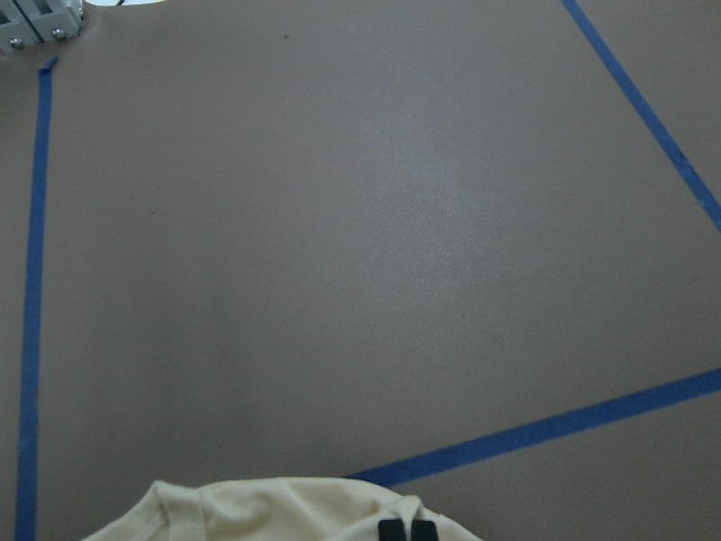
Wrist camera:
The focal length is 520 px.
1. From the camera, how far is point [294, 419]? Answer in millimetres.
263 millimetres
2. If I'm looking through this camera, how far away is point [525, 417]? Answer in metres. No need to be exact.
0.26 metres
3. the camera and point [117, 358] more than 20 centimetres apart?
yes
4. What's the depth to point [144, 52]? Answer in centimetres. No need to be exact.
40 centimetres
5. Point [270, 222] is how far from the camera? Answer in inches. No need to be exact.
13 inches
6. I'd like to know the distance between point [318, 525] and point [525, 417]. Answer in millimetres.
111 millimetres
